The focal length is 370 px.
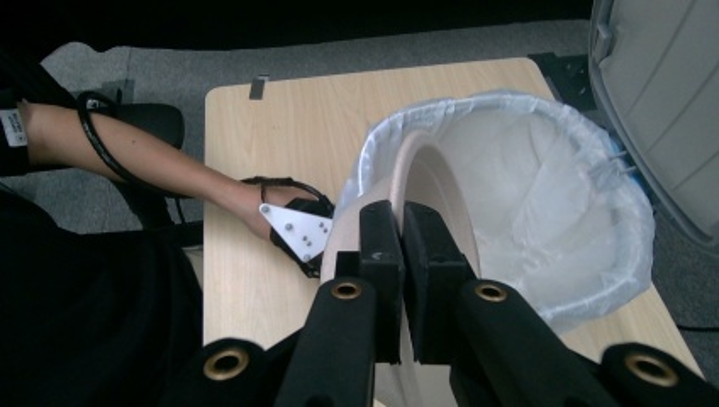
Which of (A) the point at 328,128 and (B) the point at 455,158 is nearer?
(B) the point at 455,158

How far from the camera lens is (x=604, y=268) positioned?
264mm

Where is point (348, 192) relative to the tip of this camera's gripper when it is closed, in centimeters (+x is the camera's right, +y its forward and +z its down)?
(-1.7, 17.4, -1.5)

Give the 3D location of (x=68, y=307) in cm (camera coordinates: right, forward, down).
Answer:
(-34.3, 43.2, 12.4)

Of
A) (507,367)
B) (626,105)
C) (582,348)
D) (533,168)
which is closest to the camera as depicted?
(507,367)

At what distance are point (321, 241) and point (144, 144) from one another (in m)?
0.254

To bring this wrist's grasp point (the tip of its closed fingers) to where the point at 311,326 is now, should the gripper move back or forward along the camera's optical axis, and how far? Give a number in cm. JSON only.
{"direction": "back", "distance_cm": 5.2}

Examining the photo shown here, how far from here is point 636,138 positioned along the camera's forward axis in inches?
10.72

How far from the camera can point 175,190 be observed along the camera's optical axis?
0.449 metres

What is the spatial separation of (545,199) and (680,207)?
0.351 ft

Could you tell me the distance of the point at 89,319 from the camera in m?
0.445

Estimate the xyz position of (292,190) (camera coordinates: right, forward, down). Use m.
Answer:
(-0.075, 0.418, -0.014)

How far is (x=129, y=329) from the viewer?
0.473m

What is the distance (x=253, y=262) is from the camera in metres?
0.493

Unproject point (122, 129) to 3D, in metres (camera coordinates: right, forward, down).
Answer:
(-0.284, 0.441, -0.089)

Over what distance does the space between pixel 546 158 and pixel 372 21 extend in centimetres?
119.6

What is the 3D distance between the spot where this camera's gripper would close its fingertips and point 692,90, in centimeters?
22.0

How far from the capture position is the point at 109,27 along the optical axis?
3.936ft

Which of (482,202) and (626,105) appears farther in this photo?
(482,202)

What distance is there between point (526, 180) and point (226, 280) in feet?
1.250

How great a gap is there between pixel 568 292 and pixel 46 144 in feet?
1.832

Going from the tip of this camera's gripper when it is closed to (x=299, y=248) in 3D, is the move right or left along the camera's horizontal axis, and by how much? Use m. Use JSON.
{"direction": "left", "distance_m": 0.067}

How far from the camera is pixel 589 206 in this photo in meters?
0.301

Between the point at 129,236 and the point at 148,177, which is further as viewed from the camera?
the point at 129,236

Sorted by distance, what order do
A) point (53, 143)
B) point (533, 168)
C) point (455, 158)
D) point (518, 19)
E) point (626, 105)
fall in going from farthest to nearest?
point (518, 19) > point (53, 143) > point (455, 158) > point (533, 168) > point (626, 105)

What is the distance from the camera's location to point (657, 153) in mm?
256

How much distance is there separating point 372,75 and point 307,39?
819mm
